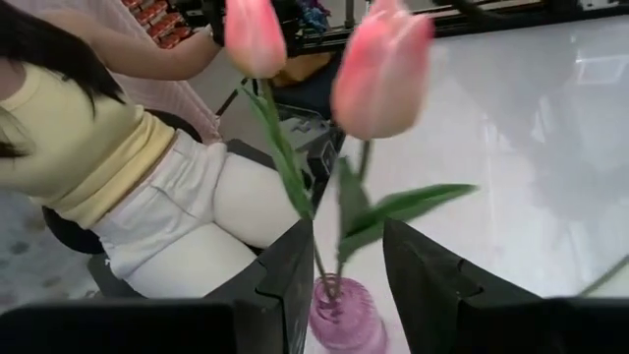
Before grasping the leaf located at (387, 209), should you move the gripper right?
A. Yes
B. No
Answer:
A.
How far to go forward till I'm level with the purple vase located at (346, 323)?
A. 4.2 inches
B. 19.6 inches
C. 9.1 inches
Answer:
A.
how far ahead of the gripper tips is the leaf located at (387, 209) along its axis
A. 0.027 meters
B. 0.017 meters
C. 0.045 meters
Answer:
C.
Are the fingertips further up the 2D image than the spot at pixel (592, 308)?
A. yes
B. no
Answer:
A.
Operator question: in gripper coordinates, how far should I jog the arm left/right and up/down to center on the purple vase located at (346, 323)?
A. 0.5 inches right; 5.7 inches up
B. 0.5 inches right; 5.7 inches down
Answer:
B.
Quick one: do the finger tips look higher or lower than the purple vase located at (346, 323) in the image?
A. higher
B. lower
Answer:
A.
